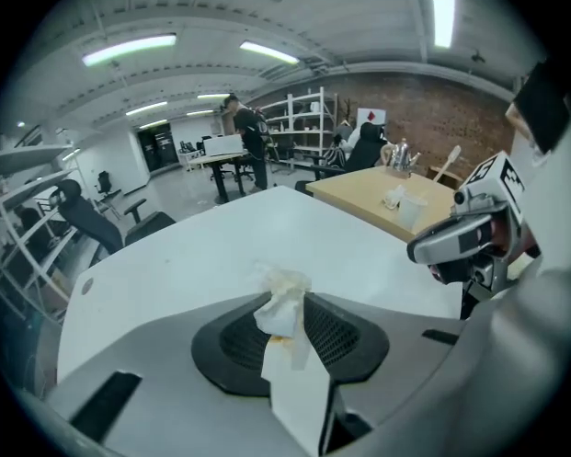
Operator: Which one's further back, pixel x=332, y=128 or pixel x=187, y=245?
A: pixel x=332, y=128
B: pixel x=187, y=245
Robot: A: pixel x=332, y=128
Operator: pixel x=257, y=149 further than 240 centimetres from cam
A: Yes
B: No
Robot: B: No
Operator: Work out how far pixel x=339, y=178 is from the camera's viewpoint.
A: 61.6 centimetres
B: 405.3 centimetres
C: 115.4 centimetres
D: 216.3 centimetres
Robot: A: 61.6 centimetres
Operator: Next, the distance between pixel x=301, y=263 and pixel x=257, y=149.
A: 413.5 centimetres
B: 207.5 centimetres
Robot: B: 207.5 centimetres
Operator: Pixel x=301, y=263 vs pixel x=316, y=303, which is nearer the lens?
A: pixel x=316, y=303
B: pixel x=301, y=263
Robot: A: pixel x=316, y=303
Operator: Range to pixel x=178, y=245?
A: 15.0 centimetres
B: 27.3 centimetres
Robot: B: 27.3 centimetres
